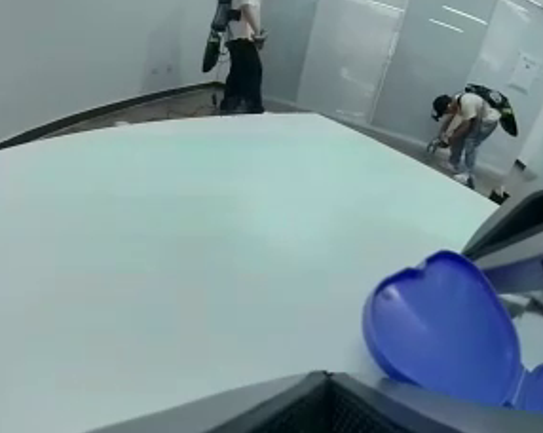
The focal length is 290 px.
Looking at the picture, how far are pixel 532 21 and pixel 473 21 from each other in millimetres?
841

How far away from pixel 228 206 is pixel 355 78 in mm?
4154

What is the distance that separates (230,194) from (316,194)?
0.261ft

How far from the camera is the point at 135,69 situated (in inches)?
114.24

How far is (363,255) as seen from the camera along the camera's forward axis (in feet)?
0.642

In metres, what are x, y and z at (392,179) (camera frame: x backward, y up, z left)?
(-0.332, 0.048, -0.148)

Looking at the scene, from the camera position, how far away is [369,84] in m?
3.677

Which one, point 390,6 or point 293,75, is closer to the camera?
point 390,6

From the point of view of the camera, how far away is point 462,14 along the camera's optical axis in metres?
2.780

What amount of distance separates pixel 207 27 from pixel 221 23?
1.397 metres

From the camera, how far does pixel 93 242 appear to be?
16.5cm

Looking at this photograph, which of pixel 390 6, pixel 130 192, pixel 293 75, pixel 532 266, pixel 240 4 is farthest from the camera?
pixel 293 75

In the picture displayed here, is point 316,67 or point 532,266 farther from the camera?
point 316,67

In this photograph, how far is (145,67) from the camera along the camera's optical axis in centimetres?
301.4

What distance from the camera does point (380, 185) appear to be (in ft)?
1.017

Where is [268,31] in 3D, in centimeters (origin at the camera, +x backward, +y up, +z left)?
(-381.8, 268.0, 11.6)

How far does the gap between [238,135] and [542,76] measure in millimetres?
4697

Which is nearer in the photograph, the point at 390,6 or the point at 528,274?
the point at 528,274

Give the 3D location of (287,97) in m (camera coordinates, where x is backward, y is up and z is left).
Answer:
(-4.180, 1.793, -0.207)

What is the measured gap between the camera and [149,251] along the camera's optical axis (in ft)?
0.549

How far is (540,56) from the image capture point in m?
2.553

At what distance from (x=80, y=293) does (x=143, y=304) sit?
3.4cm

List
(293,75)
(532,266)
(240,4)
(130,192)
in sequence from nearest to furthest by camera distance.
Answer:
(532,266) < (130,192) < (240,4) < (293,75)
